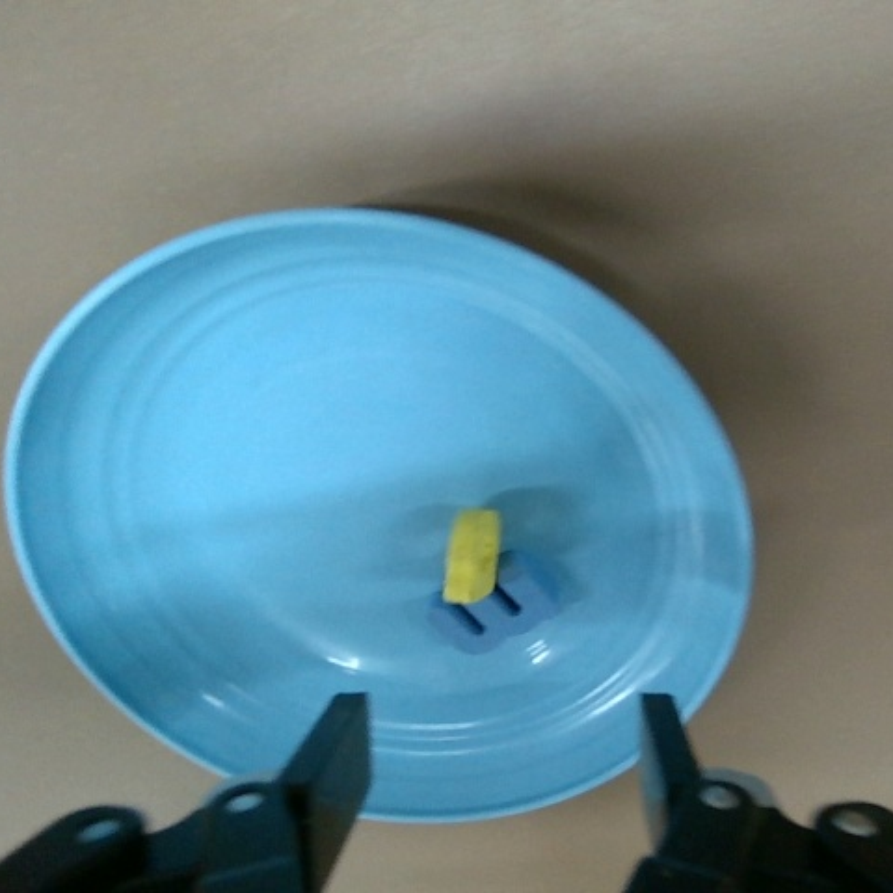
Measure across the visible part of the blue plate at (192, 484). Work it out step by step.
Physical size ≈ 19.0 cm
Opposite edges: (17, 404), (742, 620)
Size in the image = √((742 - 17)² + (620 - 404)²) = 756 px
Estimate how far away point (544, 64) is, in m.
0.159
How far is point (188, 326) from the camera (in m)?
0.178
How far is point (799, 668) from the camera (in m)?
0.238
